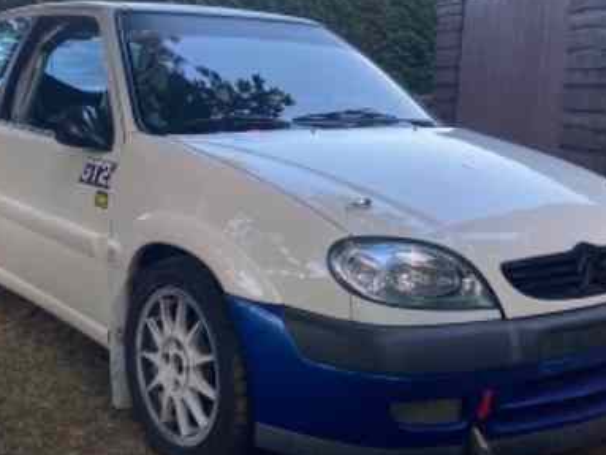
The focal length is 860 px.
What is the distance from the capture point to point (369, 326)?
2.47m

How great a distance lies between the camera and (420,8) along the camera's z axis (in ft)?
52.6

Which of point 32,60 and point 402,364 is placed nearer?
point 402,364

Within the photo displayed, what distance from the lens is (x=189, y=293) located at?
2871mm

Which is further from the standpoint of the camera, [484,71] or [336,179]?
[484,71]

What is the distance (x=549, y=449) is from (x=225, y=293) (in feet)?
3.53

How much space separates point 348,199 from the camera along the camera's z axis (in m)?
2.69

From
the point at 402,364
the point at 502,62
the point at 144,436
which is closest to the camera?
the point at 402,364

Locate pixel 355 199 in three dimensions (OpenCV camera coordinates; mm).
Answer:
(161, -88, 2695)

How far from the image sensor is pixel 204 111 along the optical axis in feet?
11.2

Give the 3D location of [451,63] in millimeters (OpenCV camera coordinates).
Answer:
(2277, -2521, 13258)

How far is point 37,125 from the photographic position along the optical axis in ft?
12.6

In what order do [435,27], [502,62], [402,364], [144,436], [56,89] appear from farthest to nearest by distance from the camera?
[435,27], [502,62], [56,89], [144,436], [402,364]

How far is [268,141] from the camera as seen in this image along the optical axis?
10.5 feet

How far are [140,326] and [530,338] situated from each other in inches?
53.8

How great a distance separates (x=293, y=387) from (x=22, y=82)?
2317 mm

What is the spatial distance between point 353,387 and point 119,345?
45.3 inches

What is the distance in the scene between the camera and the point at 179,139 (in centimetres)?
314

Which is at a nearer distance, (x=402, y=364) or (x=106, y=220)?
(x=402, y=364)

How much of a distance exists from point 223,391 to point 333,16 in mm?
13575

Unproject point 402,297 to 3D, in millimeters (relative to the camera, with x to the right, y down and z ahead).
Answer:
(282, 198, 2516)

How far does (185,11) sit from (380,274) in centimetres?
196

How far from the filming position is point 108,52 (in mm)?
3530
